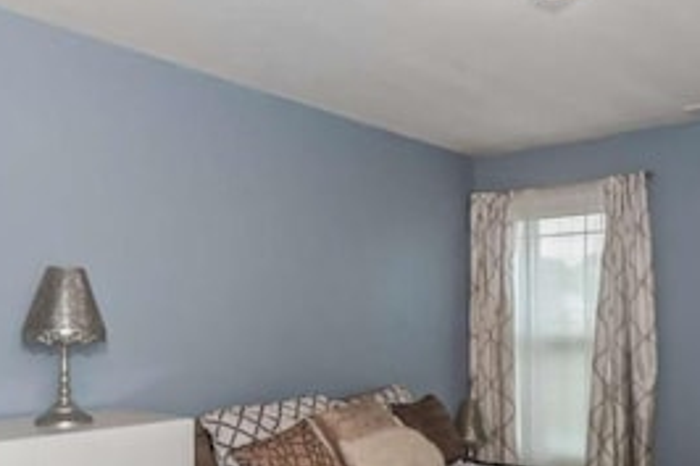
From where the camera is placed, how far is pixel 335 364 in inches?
147

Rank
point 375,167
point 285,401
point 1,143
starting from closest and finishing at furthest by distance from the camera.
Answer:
1. point 1,143
2. point 285,401
3. point 375,167

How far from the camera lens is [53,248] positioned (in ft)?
8.78

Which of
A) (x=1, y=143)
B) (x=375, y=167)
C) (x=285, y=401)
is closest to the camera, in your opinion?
(x=1, y=143)

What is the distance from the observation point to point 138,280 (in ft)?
9.57

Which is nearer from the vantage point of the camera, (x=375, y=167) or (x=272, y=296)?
(x=272, y=296)

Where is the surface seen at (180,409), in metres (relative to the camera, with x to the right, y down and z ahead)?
(-0.69, 0.73, 3.00)

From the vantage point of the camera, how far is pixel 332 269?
12.4ft

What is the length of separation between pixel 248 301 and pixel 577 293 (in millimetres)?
1989

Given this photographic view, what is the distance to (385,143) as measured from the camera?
13.7 feet

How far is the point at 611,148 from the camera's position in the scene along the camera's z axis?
421 cm

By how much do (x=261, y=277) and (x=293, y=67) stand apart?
36.9 inches

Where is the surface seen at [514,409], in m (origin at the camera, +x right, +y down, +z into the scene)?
(1.01, 1.09, 4.38)

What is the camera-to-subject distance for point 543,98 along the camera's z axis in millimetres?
3510

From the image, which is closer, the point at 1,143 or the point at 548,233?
the point at 1,143

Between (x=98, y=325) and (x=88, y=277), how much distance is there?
0.89ft

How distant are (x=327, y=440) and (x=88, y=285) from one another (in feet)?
3.73

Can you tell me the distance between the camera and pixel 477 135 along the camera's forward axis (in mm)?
4251

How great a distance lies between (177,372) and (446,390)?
1.99 metres

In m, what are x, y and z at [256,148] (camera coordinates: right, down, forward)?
(-0.41, -0.36, 3.44)

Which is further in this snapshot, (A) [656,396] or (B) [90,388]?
(A) [656,396]

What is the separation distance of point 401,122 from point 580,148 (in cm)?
113

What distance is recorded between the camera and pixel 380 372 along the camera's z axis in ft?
13.1
